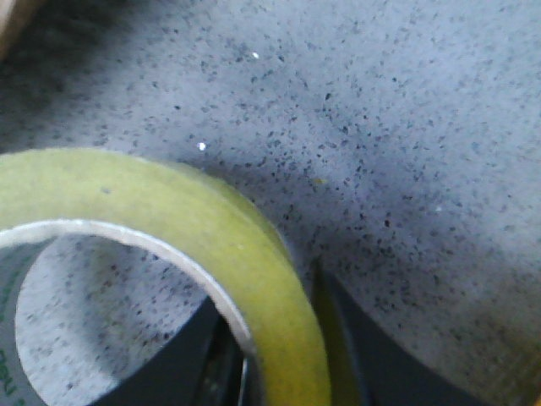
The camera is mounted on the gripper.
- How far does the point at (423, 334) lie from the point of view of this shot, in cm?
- 18.3 centimetres.
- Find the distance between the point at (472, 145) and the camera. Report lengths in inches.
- 7.2 inches.
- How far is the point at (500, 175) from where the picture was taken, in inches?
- 7.2 inches.
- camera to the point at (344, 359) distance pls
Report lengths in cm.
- 7.8 centimetres.
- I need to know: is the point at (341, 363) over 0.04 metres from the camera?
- Yep.
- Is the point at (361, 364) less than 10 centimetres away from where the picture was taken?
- Yep.
